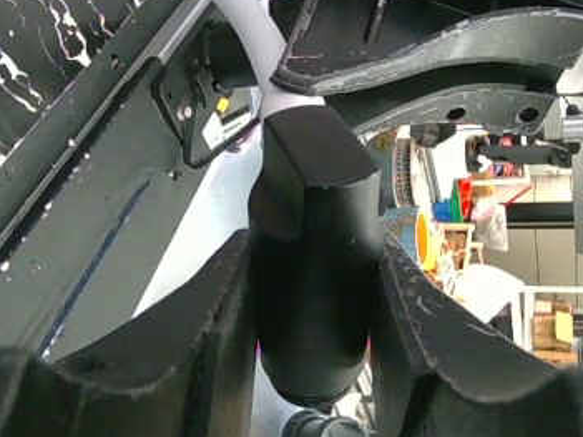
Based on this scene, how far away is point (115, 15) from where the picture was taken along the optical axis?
485mm

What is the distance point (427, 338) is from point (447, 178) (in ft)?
5.002

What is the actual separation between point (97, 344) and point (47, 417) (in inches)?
1.79

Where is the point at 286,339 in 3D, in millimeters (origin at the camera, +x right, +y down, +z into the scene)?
(-1, 22, 122)

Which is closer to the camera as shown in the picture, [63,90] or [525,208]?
[63,90]

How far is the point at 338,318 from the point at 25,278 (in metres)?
0.336

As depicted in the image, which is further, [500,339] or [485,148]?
[485,148]

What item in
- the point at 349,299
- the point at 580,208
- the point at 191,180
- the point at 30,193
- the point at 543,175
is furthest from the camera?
the point at 543,175

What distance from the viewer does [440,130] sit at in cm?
117.8

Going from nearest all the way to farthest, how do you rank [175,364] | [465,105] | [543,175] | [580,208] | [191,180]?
[175,364]
[465,105]
[191,180]
[580,208]
[543,175]

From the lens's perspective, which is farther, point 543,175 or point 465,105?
point 543,175

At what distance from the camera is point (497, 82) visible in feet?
0.779

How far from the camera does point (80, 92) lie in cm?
45.4

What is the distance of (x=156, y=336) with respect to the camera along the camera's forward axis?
87 millimetres

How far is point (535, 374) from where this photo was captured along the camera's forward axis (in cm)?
7.1

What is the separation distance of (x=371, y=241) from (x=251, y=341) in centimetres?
2.8

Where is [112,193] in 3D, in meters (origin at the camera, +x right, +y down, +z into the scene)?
(-0.131, -0.019, 0.482)

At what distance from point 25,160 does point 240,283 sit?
0.342 meters

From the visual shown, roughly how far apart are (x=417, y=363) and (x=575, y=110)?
1116mm

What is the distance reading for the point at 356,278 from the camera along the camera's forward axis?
11.5 cm

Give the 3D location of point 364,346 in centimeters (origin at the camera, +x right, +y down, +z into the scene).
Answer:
(1.4, 2.5, 12.8)

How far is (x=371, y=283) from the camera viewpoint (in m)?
0.119

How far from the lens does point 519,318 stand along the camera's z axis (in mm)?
4070
